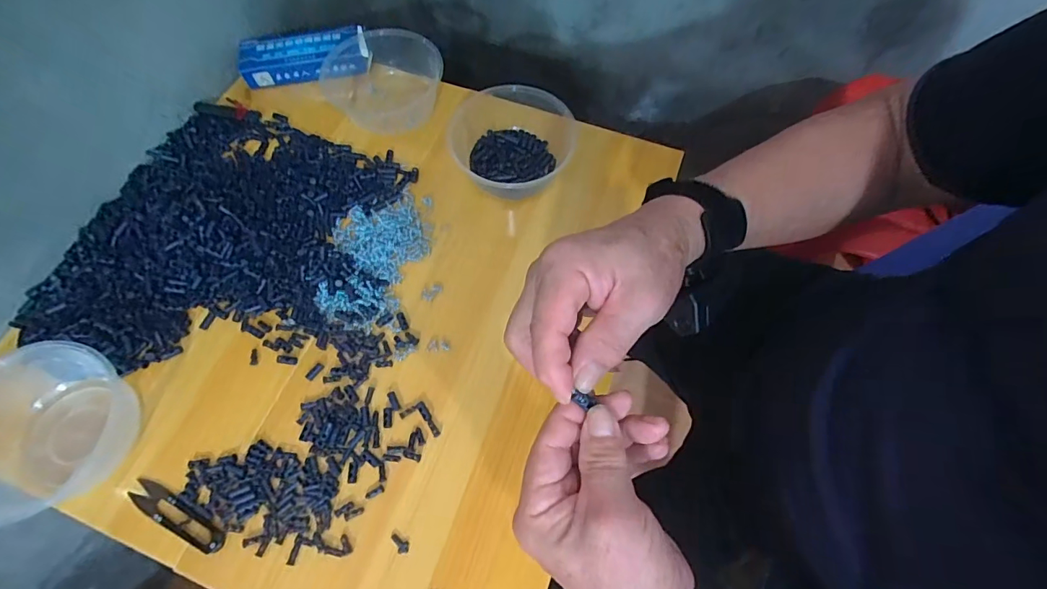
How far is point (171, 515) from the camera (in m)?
0.388
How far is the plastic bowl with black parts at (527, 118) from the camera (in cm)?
52.2
